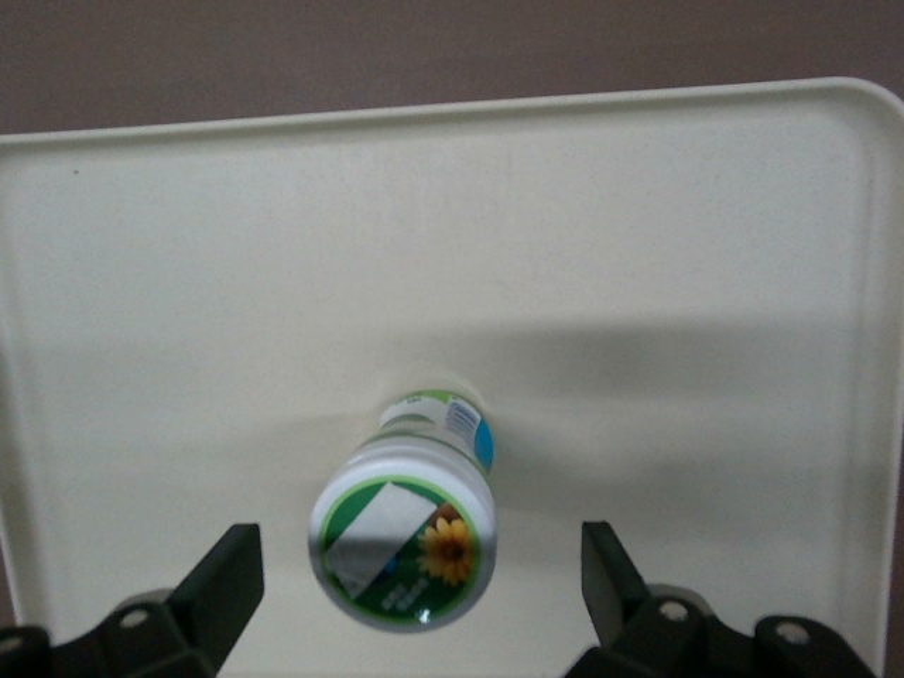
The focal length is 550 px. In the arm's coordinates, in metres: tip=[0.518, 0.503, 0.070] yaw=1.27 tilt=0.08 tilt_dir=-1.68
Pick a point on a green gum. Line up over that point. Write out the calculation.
Green gum: pixel (407, 531)
Where the gripper would land: (424, 526)
Error right in the image ≈ -0.004 m
Error up in the image ≈ 0.000 m
Image right, in the arm's axes = (cos(yaw), sin(yaw)) = (cos(1.27), sin(1.27)) = (0.296, 0.955)
Image up, in the arm's axes = (-sin(yaw), cos(yaw)) = (-0.955, 0.296)
Move = error right × image right + error up × image up = -0.004 × (0.296, 0.955) + 0.000 × (-0.955, 0.296) = (-0.001, -0.004) m
Goal = tip + move = (0.518, 0.503) + (-0.001, -0.004) = (0.517, 0.499) m
Length of the move = √((-0.001)² + (-0.004)²) = 0.004 m
Lined up before the move (within 0.02 m)? 0.004 < 0.02, so yes
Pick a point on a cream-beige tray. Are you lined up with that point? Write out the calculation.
Cream-beige tray: pixel (680, 212)
Where the gripper would land: (424, 526)
Error right in the image ≈ 0.092 m
Error up in the image ≈ 0.092 m
Image right, in the arm's axes = (cos(yaw), sin(yaw)) = (cos(1.27), sin(1.27)) = (0.296, 0.955)
Image up, in the arm's axes = (-sin(yaw), cos(yaw)) = (-0.955, 0.296)
Move = error right × image right + error up × image up = 0.092 × (0.296, 0.955) + 0.092 × (-0.955, 0.296) = (-0.061, 0.115) m
Goal = tip + move = (0.518, 0.503) + (-0.061, 0.115) = (0.457, 0.618) m
Length of the move = √((-0.061)² + 0.115²) = 0.130 m
Lined up (within 0.02 m)? 0.130 ≥ 0.02, so no
